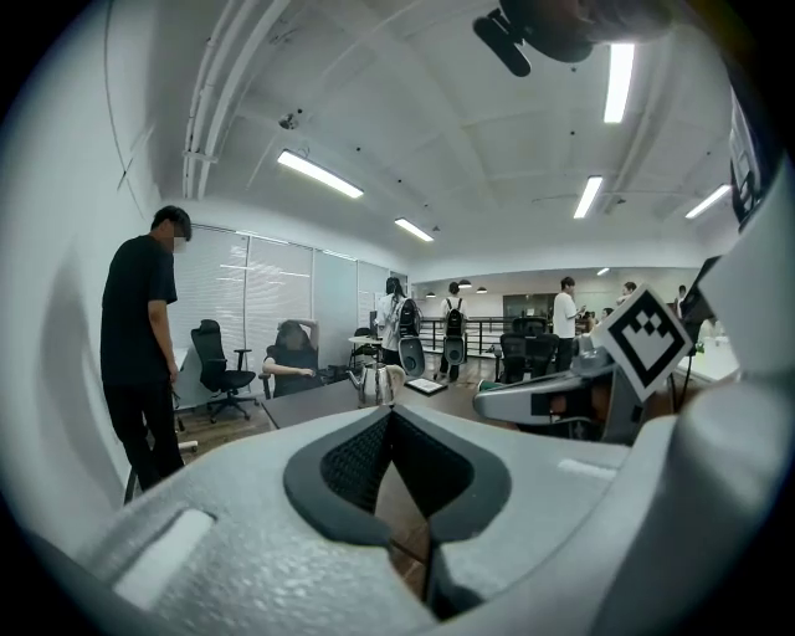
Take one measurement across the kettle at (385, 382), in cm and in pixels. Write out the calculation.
True size ≈ 21.8 cm
Edges: (358, 391), (405, 376)
Size in the image = √((405 - 358)² + (391 - 376)²) = 49 px
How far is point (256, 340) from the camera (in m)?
2.392
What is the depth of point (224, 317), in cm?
203.0
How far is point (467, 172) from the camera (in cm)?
292.4
